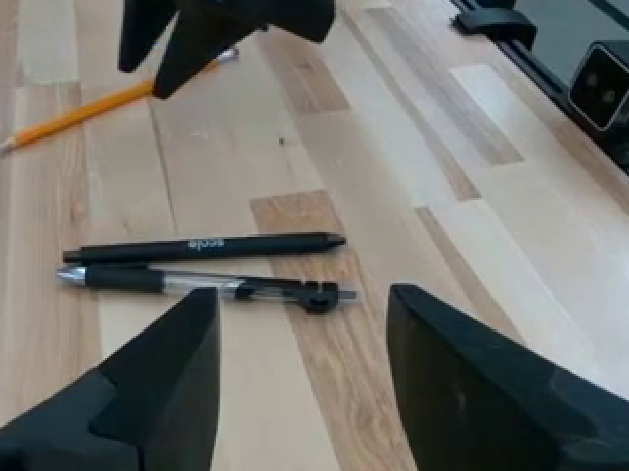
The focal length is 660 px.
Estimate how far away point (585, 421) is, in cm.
6.3
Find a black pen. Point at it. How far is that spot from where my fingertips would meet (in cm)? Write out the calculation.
Where the fingertips would meet: at (312, 317), depth ≈ 11.0 cm
Black pen: at (316, 296), depth ≈ 31.3 cm
Forward = object depth - fingertip depth = 31.3 - 11.0 = 20.3 cm
Right of the fingertips ≈ 2.1 cm
Down from the fingertips ≈ 2.5 cm
Total distance = √(forward² + right² + down²) = √(20.3² + 2.1² + 2.5²) = 20.6 cm
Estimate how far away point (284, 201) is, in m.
0.375
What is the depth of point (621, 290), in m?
0.333
